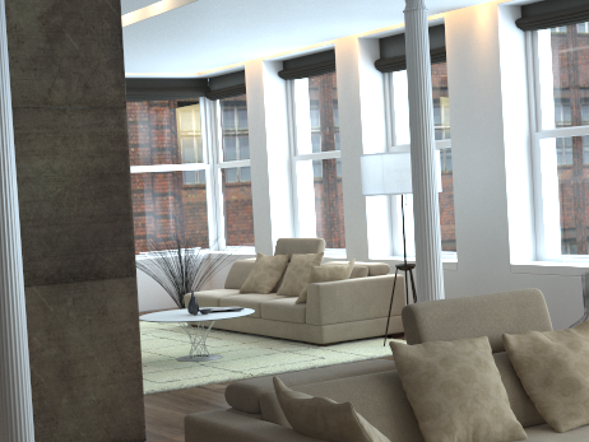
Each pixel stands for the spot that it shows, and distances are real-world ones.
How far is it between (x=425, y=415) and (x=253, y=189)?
9391mm

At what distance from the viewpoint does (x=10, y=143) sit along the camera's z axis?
595 centimetres

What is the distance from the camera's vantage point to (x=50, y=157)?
20.9 feet

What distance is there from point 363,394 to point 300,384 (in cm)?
26

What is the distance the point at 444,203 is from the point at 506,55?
1.80m

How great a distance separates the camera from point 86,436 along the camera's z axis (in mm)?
6494

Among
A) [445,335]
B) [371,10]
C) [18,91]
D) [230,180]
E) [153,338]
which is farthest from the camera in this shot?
[230,180]

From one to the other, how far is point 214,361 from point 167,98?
583cm

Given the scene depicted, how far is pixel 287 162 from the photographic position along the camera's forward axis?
44.7ft

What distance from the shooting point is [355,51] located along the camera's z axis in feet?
39.2

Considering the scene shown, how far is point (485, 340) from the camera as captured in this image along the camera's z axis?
4.88m

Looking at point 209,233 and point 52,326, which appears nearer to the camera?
point 52,326

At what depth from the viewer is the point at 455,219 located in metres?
10.8

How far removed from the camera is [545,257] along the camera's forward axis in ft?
34.0

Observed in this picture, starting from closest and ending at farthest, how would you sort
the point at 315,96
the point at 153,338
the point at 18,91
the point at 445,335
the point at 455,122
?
1. the point at 445,335
2. the point at 18,91
3. the point at 455,122
4. the point at 153,338
5. the point at 315,96

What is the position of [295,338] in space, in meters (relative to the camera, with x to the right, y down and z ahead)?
(0.00, 1.09, 10.58)

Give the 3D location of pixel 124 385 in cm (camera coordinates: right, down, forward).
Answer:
(-101, 97, 664)

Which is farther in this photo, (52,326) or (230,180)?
(230,180)

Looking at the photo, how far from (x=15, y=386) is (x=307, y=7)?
484 centimetres

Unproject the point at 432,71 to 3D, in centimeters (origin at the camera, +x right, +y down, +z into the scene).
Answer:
(139, -151, 1152)

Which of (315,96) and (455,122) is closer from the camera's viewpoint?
(455,122)

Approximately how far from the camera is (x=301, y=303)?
10566mm

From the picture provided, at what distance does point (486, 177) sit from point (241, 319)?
281 centimetres
